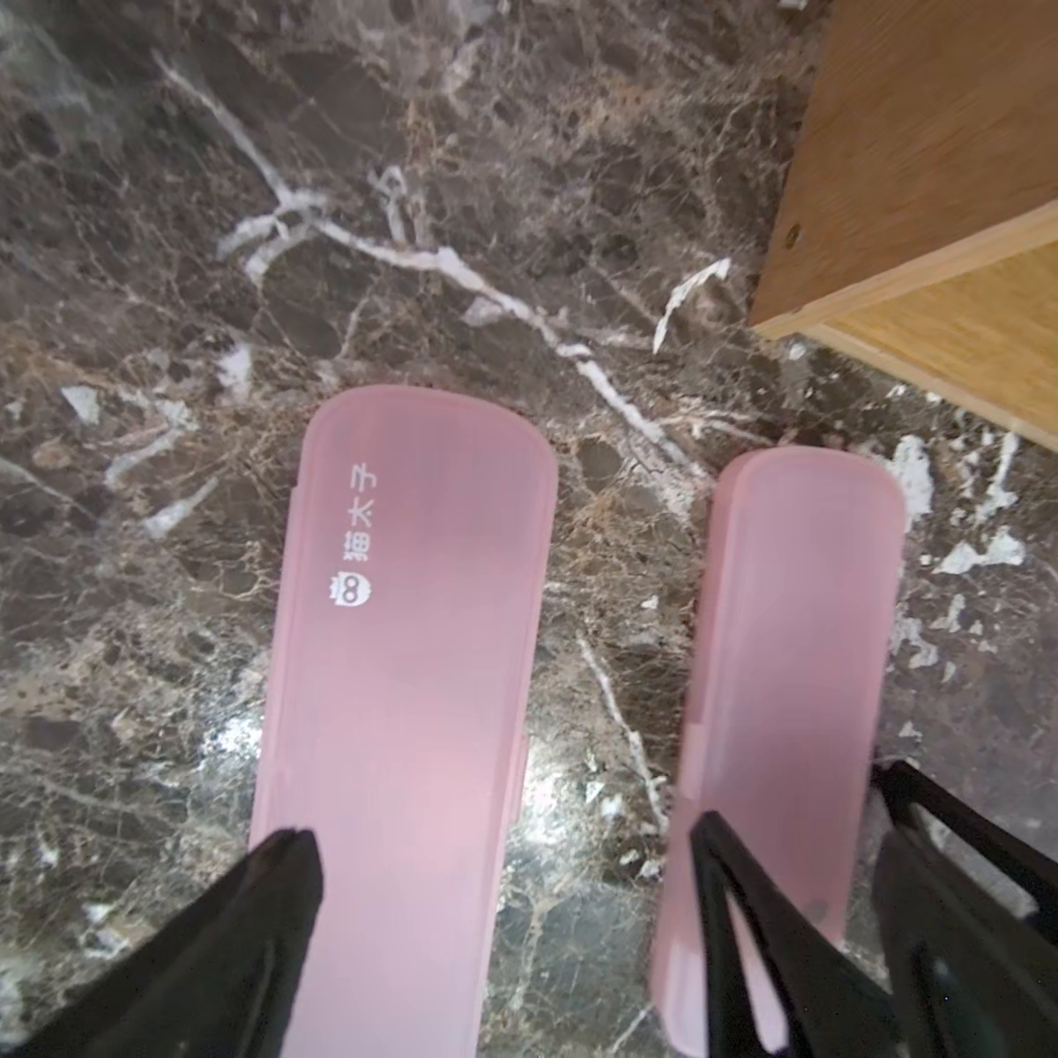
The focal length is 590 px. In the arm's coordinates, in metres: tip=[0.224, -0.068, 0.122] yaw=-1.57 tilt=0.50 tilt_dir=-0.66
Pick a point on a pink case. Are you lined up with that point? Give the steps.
Pink case: pixel (405, 633)
Spot straight below the gripper: (498, 678)
Offset right in the image ≈ -0.027 m
Offset up in the image ≈ 0.015 m
Image right, in the arm's axes = (cos(yaw), sin(yaw)) = (cos(-1.57), sin(-1.57)) = (0.001, -1.000)
Image up, in the arm's axes = (-sin(yaw), cos(yaw)) = (1.000, 0.001)
Move = offset right × image right + offset up × image up = -0.027 × (0.001, -1.000) + 0.015 × (1.000, 0.001) = (0.015, 0.027) m
Target = tip + move = (0.224, -0.068) + (0.015, 0.027) = (0.239, -0.041) m
Distance to move = √(0.015² + 0.027²) = 0.031 m
Lined up (within 0.02 m)? 0.031 ≥ 0.02, so no
